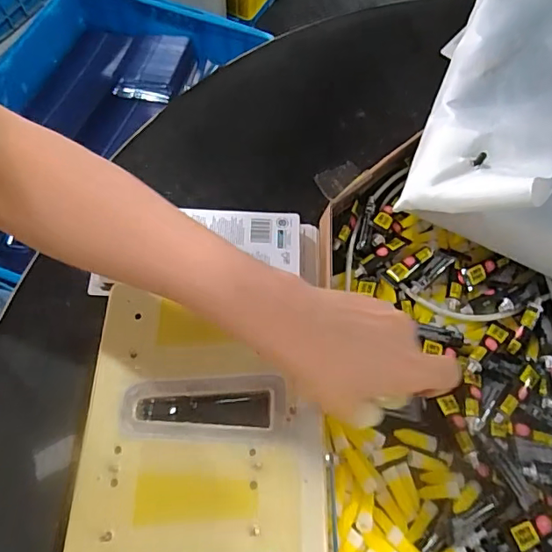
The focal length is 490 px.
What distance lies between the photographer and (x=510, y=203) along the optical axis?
36.7 cm

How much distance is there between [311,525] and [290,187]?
0.959ft

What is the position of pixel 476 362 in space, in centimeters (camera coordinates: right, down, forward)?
(16.3, 6.7, 41.1)

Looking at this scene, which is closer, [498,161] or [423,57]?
[498,161]

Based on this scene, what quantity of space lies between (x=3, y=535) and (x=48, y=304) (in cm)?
15.9

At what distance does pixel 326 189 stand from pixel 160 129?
0.184m

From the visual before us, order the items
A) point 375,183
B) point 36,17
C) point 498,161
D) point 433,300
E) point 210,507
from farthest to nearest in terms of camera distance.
point 36,17 → point 375,183 → point 433,300 → point 498,161 → point 210,507

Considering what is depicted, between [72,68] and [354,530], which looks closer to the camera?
[354,530]

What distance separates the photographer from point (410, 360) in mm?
293

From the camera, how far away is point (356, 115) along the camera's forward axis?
51.2 centimetres

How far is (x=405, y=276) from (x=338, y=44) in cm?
29.1

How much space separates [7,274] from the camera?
1.956 ft

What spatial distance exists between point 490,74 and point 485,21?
0.304ft

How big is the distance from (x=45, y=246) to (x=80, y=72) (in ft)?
2.165

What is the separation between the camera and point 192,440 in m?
0.362

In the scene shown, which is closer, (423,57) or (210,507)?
(210,507)

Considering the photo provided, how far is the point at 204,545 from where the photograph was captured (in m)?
0.342

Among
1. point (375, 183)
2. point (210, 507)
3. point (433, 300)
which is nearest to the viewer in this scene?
point (210, 507)

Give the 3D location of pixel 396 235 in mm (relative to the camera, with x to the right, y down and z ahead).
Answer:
(111, -39, 452)

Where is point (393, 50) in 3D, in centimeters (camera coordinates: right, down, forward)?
(13.7, -26.3, 53.6)

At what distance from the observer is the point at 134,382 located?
368 millimetres

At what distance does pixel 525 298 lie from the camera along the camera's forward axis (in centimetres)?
44.0

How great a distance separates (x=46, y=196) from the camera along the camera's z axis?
0.876 feet
